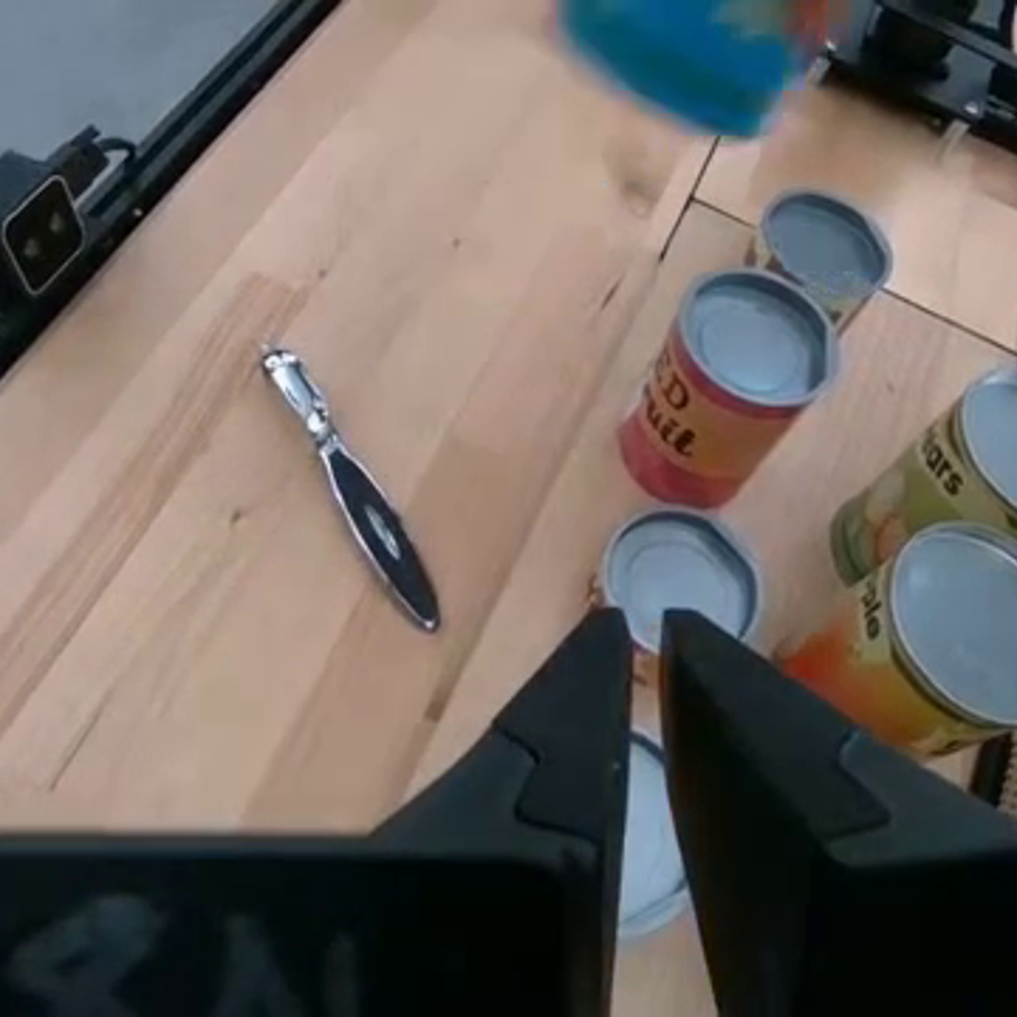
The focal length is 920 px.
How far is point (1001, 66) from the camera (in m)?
0.66
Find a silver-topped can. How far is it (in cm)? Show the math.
Pixel: (817, 244)
Opposite edges: (766, 208), (878, 290)
Size in the image = sqrt((878 - 766)^2 + (290 - 208)^2) = 139 px
Actual size: about 6.3 cm
Distance = focal length * actual size / size in the image = 920 * 6.3 / 139 = 41.7 cm
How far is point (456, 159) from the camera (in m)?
0.54
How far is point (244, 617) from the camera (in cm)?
38.2
